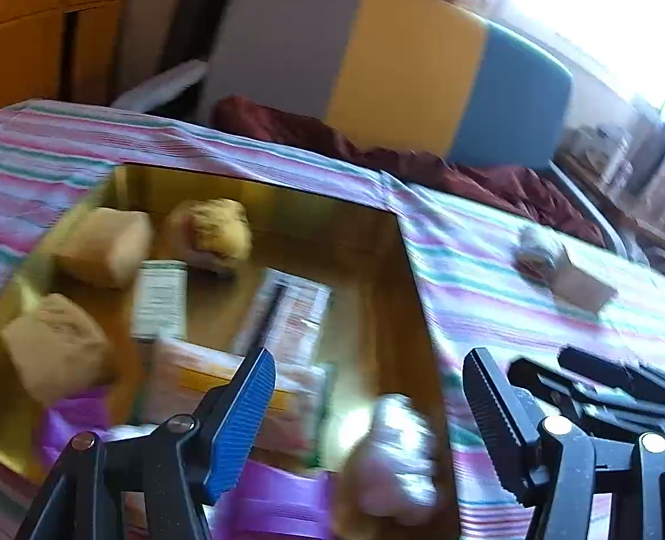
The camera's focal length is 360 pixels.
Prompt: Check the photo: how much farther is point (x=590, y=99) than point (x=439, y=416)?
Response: 94.2 cm

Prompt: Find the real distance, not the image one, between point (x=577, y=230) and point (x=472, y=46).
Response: 59.9 cm

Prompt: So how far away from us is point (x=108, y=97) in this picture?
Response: 104.9 cm

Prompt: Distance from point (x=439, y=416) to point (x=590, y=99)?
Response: 161.8 cm

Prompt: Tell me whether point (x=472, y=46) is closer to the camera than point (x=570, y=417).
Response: No

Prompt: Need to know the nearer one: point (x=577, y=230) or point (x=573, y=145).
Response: Point (x=577, y=230)

